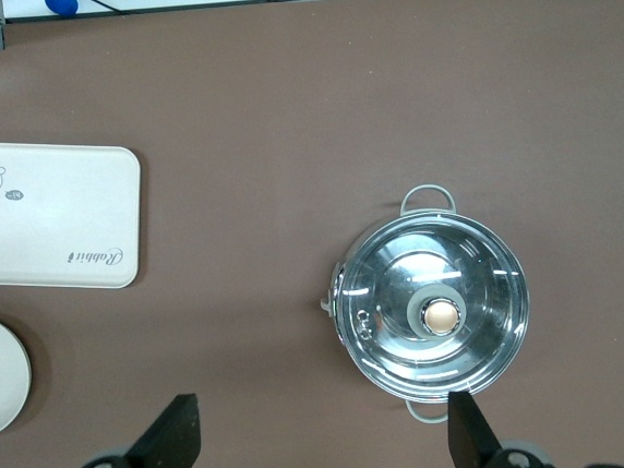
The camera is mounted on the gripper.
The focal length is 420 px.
Question: Depth of the pot at (433, 315) from the viewer?
a) 14.4 cm
b) 26.5 cm
c) 89.7 cm
d) 48.7 cm
Answer: d) 48.7 cm

Question: Judging by the image, how wide do you think the pot at (433, 315) is?
a) 2.9 cm
b) 5.9 cm
c) 25.3 cm
d) 12.2 cm
Answer: c) 25.3 cm

